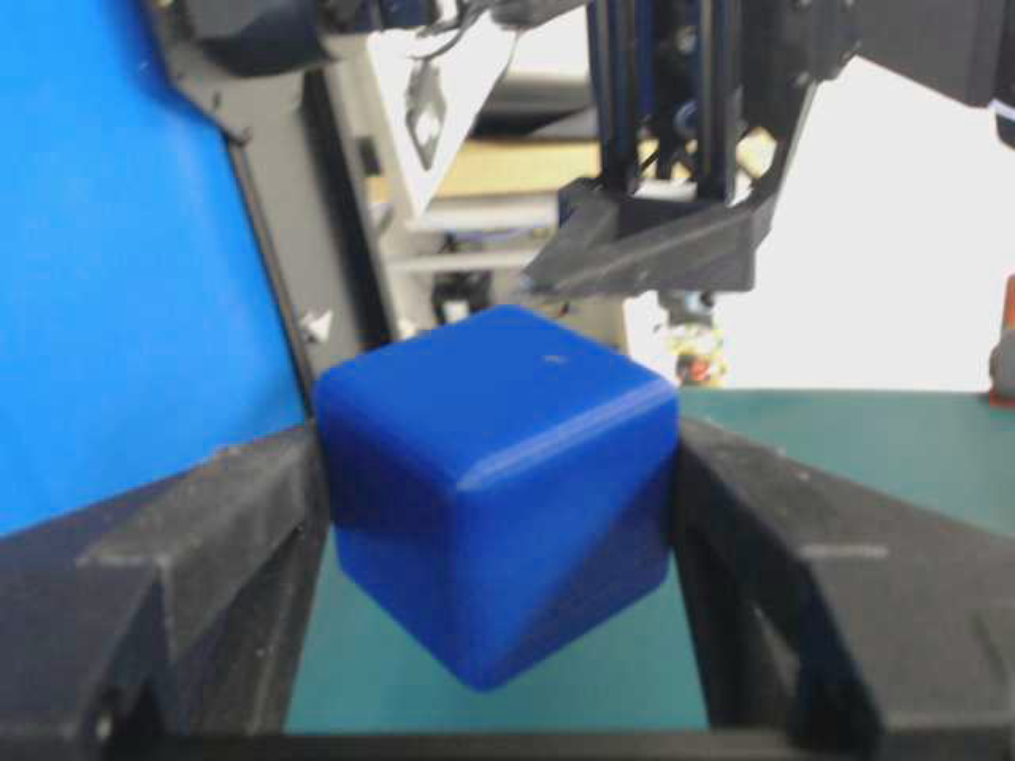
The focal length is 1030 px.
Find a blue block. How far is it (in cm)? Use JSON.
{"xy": [498, 447], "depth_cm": 12.2}
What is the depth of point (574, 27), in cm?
221.5
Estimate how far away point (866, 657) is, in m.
0.081
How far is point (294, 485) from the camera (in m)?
0.136
